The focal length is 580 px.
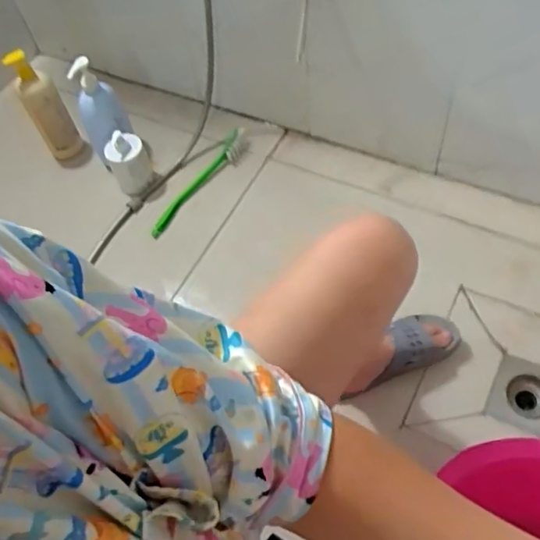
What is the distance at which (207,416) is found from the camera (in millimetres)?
322

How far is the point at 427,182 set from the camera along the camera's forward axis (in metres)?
1.284

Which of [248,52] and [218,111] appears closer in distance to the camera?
[248,52]

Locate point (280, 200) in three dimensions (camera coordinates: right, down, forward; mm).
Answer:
(25, -166, 1385)

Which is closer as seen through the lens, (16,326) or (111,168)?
(16,326)

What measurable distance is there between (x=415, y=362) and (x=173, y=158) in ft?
2.554

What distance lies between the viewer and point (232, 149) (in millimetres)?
1377

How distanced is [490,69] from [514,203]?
1.029ft

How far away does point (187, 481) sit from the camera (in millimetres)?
319

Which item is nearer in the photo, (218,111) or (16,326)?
(16,326)

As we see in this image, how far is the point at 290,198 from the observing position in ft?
4.480

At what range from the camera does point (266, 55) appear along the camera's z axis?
1277 mm

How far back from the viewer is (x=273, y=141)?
1377 mm

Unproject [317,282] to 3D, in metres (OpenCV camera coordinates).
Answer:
(0.047, 0.012, 0.579)

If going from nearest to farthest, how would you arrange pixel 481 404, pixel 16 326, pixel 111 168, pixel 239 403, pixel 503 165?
pixel 16 326
pixel 239 403
pixel 481 404
pixel 503 165
pixel 111 168

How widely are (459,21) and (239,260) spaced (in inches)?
29.02

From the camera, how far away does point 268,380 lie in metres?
0.374

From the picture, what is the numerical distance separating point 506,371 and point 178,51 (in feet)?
3.415

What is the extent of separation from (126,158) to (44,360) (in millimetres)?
1043

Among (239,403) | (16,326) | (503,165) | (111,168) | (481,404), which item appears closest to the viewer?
(16,326)

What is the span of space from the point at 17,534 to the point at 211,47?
1275mm

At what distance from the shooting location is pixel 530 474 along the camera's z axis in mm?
756

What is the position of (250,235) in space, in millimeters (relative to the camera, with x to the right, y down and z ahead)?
(-48, -87, 1449)
